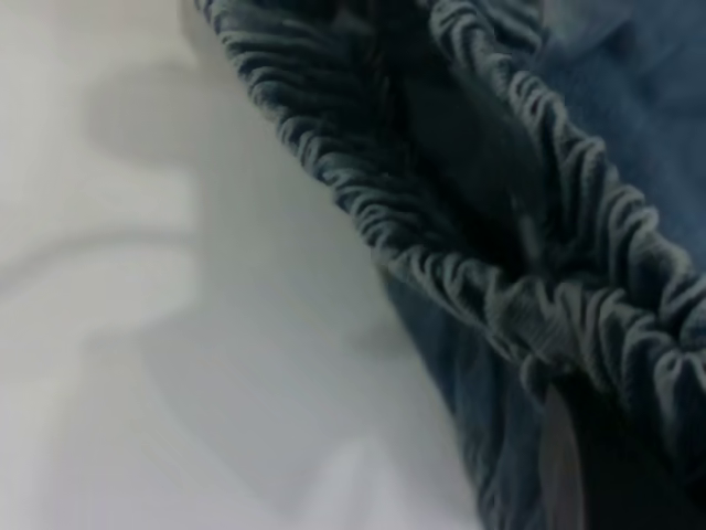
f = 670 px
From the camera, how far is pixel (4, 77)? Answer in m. ~0.186 m.
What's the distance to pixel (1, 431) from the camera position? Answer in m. ~0.186 m.
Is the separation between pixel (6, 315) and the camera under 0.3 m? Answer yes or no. Yes.
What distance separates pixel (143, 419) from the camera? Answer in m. ~0.194 m.
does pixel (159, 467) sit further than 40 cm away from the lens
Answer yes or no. No.
